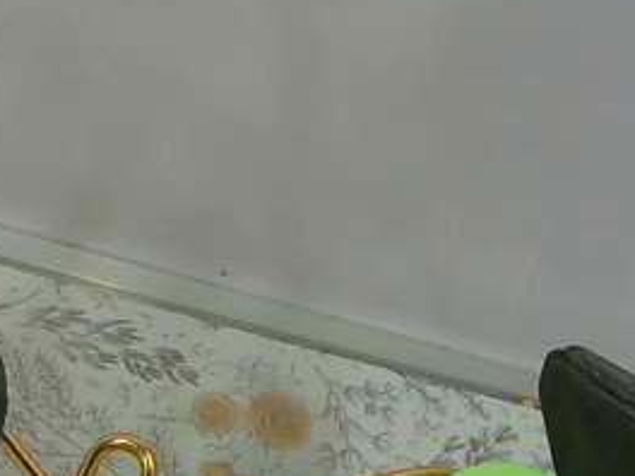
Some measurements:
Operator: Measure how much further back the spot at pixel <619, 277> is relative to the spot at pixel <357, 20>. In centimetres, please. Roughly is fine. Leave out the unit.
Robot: 15
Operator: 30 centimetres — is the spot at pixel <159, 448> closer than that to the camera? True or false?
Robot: false
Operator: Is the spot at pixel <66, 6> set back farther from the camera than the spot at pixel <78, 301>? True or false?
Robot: false
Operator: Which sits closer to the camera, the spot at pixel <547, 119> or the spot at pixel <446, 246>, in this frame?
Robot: spot at pixel <547, 119>
